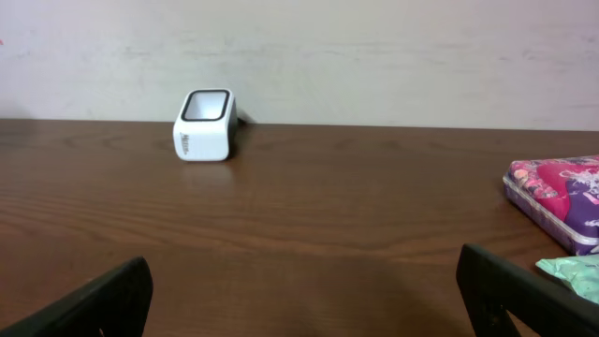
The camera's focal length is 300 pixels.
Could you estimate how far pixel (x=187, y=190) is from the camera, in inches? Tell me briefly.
Looking through the camera, pixel (x=187, y=190) is about 17.0 in away.
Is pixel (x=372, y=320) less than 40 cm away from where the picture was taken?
yes
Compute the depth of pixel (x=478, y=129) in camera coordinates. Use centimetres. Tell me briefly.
From the viewpoint of this photo, pixel (x=478, y=129) is 57.7 cm away.
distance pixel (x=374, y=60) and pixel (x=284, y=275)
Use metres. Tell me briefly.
From pixel (x=374, y=60) to pixel (x=284, y=275) it is 0.411 m.
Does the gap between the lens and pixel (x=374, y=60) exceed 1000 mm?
no
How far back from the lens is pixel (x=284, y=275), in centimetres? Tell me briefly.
Looking through the camera, pixel (x=284, y=275) is about 30.2 cm away.
